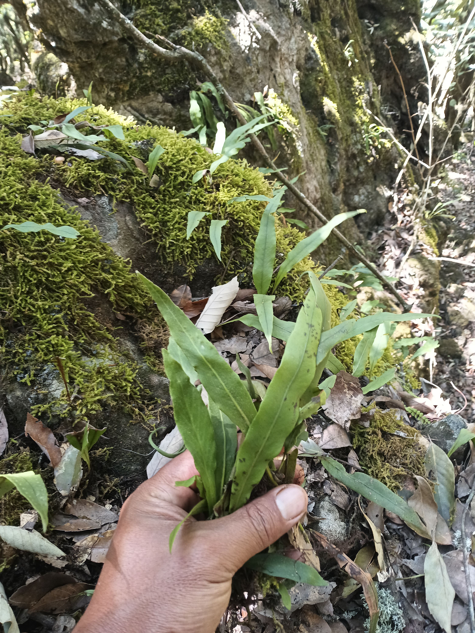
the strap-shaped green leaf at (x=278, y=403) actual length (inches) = 5.9
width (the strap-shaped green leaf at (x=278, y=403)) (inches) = 0.9
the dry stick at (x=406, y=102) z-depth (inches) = 41.6
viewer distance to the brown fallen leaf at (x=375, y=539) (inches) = 14.2
